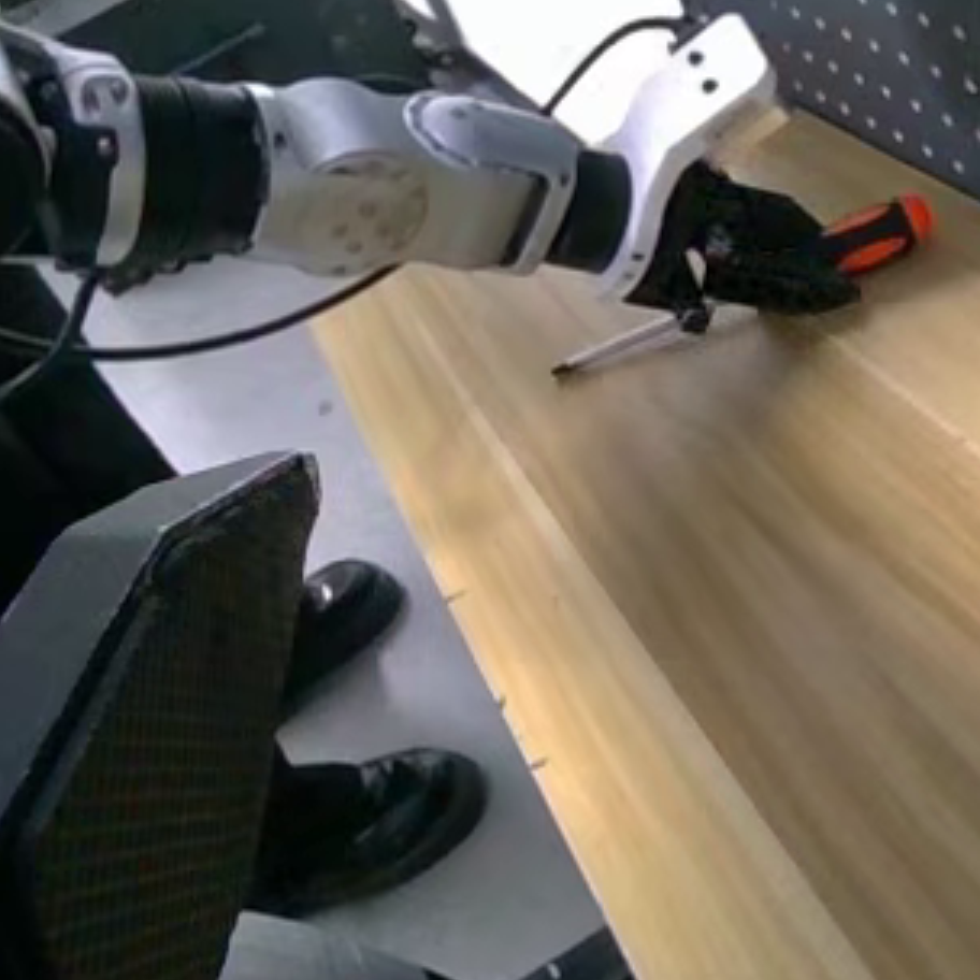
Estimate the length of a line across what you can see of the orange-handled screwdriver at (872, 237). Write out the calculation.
Physical span: about 4.8 cm
Endpoints: (833, 257), (928, 210)
Apparent span = sqrt((928 - 833)^2 + (257 - 210)^2) = 106 px
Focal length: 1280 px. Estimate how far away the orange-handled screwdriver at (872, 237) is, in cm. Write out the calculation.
Depth = focal length * physical span / apparent span = 1280 * 4.8 / 106 = 58.0 cm
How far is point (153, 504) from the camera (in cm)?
8.5
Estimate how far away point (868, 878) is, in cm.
35.2
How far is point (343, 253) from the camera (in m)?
0.446
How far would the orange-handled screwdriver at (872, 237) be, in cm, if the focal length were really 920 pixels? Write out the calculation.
Depth = focal length * physical span / apparent span = 920 * 4.8 / 106 = 41.7 cm
